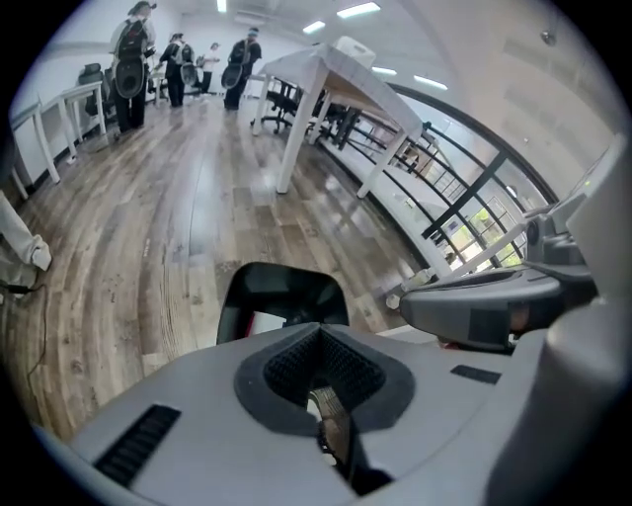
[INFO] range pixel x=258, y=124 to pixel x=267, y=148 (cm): 41
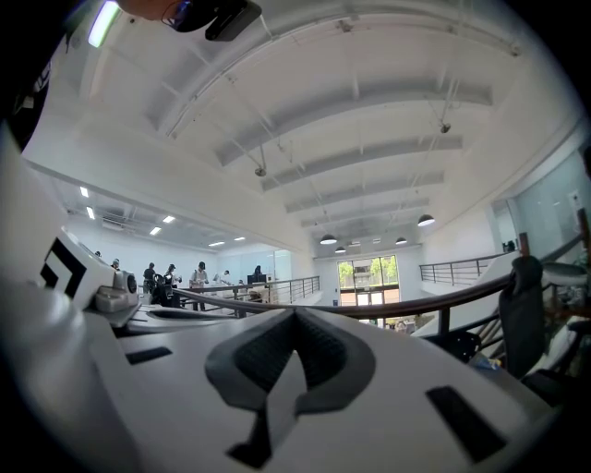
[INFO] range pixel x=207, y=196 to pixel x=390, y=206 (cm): 589
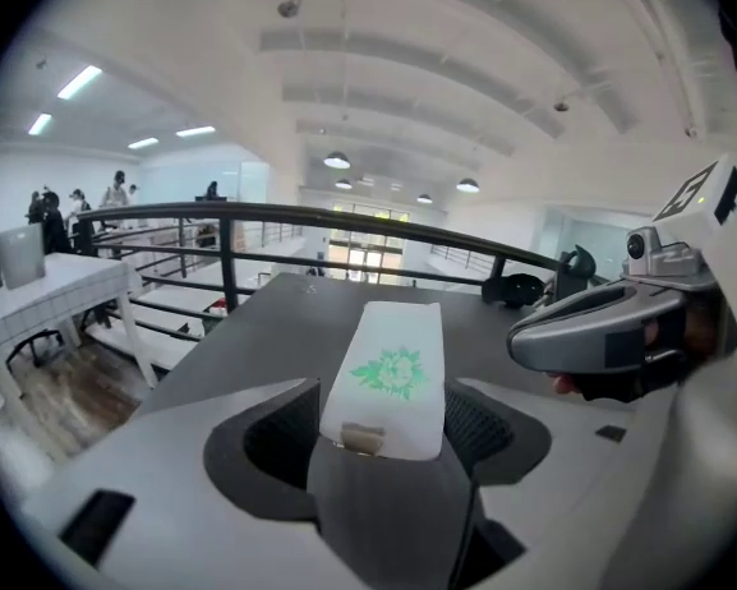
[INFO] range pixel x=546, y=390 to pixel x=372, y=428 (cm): 42
